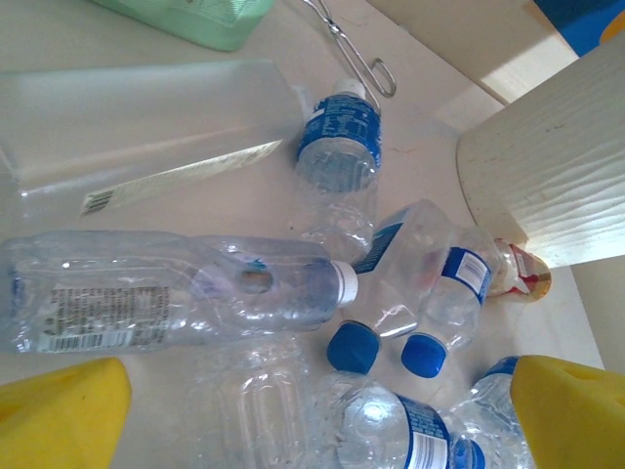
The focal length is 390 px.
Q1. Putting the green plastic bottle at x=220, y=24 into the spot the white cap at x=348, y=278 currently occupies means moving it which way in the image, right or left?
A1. right

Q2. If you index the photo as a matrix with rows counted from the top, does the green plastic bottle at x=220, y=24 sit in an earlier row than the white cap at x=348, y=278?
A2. yes

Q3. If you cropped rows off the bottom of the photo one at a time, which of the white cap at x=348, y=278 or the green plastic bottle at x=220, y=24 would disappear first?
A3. the white cap

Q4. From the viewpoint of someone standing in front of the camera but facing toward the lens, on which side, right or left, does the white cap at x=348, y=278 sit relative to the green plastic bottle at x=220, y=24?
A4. left

